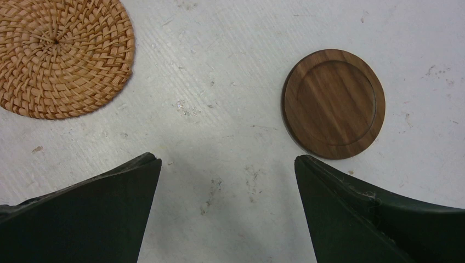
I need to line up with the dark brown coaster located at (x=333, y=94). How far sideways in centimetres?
8.6 cm right, more or less.
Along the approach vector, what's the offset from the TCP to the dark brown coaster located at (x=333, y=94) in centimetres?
6.3 cm or so.
